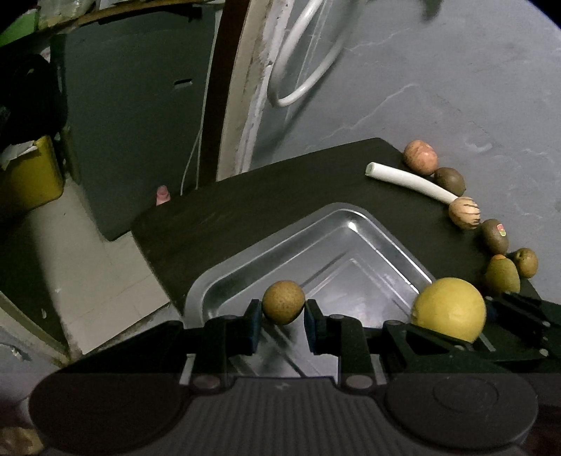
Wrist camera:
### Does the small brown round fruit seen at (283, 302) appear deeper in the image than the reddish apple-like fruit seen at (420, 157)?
nope

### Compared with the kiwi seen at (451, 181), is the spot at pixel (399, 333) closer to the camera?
yep

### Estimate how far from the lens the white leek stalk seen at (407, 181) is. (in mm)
354 millimetres

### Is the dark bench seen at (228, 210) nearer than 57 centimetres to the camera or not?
yep

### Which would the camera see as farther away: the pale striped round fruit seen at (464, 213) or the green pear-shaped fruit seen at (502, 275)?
the pale striped round fruit

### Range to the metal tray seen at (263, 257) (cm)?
19.9 centimetres

